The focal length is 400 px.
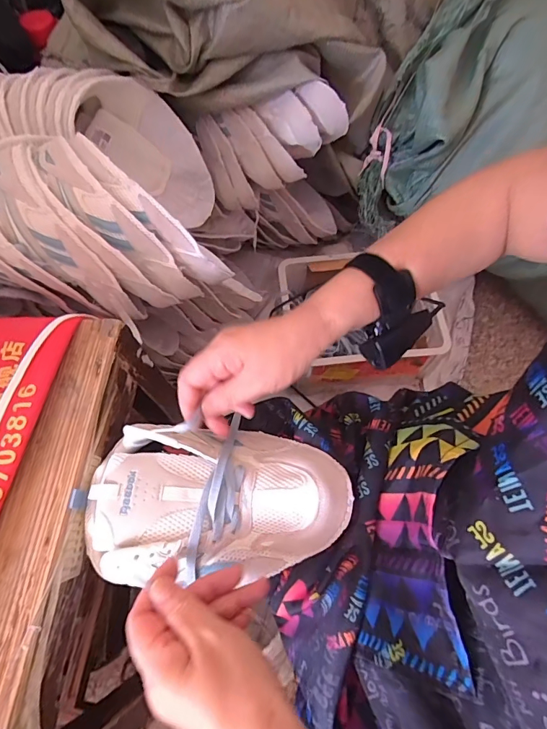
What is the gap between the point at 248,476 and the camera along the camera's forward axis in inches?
13.73

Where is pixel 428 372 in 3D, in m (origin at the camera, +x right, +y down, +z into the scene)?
(0.336, 0.016, 0.878)

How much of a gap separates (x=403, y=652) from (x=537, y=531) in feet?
0.522

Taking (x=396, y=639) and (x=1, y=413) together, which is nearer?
(x=396, y=639)

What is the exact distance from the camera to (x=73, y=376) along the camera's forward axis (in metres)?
0.393

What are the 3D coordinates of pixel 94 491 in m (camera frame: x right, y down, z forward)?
(-0.147, 0.104, 0.331)

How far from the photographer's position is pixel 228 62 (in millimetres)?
567

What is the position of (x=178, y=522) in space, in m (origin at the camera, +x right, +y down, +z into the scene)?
(-0.076, 0.128, 0.326)

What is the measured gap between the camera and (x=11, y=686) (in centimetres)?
29.4

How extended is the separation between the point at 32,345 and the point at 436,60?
739 mm

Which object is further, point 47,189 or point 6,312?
point 6,312

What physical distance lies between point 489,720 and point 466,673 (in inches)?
0.91

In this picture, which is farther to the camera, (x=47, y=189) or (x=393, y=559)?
(x=47, y=189)

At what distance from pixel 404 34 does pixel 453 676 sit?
101.0cm

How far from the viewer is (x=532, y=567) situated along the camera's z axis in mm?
204

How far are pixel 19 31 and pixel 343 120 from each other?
1.889 feet

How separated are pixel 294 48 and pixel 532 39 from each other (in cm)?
47.6

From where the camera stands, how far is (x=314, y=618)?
0.387 meters

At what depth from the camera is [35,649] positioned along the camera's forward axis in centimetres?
30.7

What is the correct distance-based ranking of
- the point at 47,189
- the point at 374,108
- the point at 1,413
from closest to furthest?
the point at 1,413, the point at 47,189, the point at 374,108

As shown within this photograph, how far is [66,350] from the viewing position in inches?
15.89

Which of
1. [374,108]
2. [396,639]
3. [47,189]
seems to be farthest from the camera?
[374,108]

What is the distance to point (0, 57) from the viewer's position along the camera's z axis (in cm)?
66.8
